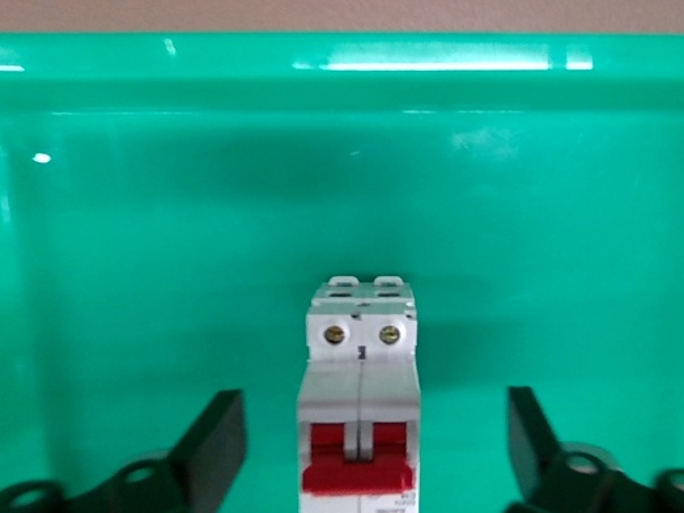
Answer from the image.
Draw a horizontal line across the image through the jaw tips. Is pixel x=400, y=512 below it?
Yes.
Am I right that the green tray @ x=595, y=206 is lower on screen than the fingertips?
No.
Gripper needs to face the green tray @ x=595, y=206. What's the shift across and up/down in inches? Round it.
That's 3 in to the right and 2 in up.
